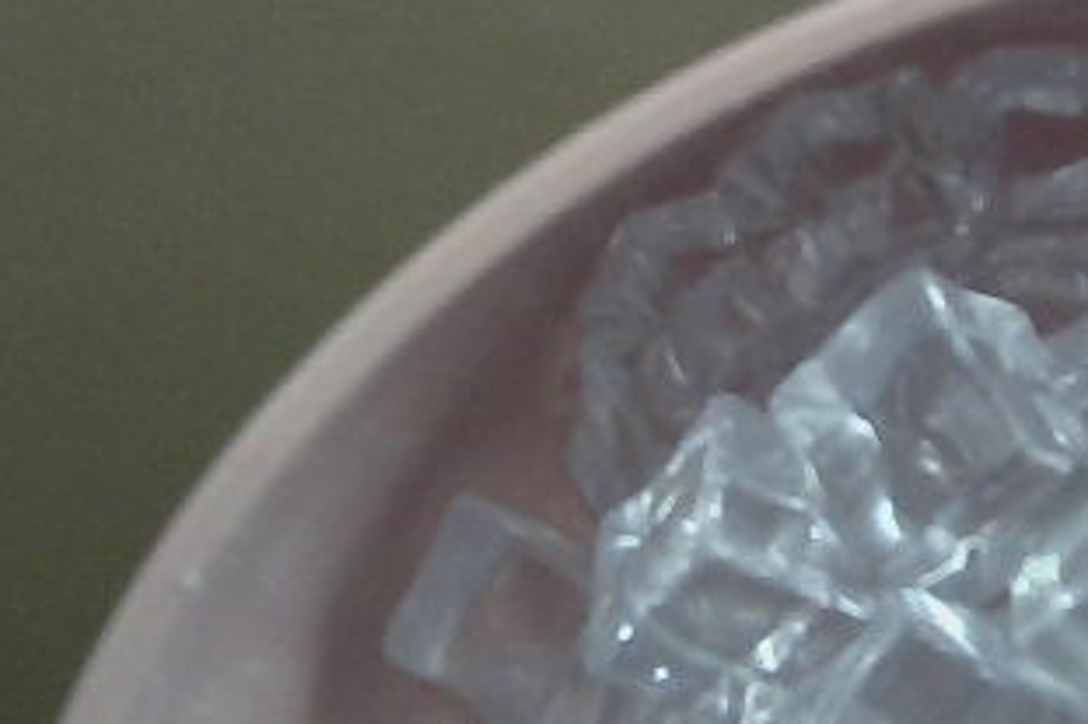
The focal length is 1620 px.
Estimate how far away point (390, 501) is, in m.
0.163
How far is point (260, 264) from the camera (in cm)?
20.2
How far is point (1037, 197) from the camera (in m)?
0.160
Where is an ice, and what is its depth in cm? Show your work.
Position in the image: (488, 620)
Edges: (472, 709), (561, 538)
Span in the image = sqrt((561 - 472)**2 + (709 - 538)**2) = 193 px
True span ~ 2.1 cm
Depth = focal length * true span / span in the image = 1620 * 2.1 / 193 = 17.6 cm
